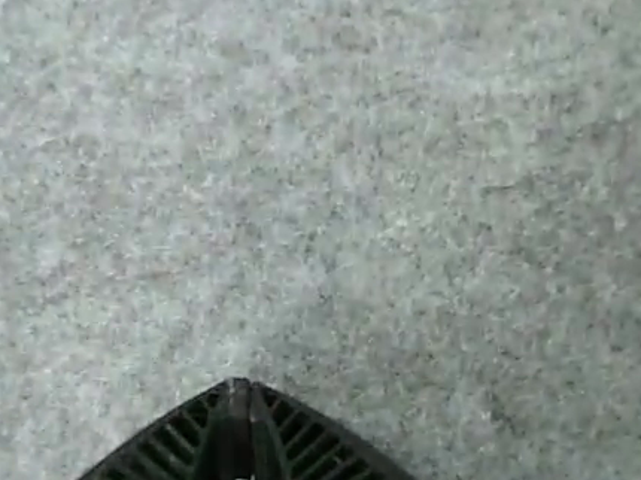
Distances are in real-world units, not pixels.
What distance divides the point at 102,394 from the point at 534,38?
0.364 feet

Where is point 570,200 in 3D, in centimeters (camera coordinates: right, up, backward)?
(4.7, 0.7, -13.2)

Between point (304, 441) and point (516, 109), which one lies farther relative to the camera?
point (516, 109)

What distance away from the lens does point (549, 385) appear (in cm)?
12.8

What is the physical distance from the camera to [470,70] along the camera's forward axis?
0.448 ft

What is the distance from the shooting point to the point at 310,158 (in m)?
0.14

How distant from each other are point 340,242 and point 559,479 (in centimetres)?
6.0

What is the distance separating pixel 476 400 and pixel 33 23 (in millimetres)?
121

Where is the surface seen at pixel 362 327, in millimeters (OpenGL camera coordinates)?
(8, -17, -133)

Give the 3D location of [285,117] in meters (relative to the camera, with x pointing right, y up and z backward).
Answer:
(-0.007, 0.025, -0.139)

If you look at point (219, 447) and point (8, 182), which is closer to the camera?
point (219, 447)

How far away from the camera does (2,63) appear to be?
5.77 inches

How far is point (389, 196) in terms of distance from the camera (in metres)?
0.14

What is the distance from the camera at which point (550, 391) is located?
0.421 ft

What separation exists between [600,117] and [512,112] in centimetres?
1.6

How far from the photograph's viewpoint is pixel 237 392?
0.387 feet

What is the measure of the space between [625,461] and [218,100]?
0.10m

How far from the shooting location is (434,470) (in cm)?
12.8

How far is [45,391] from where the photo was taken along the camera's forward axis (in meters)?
0.14

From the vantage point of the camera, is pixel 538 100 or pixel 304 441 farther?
pixel 538 100
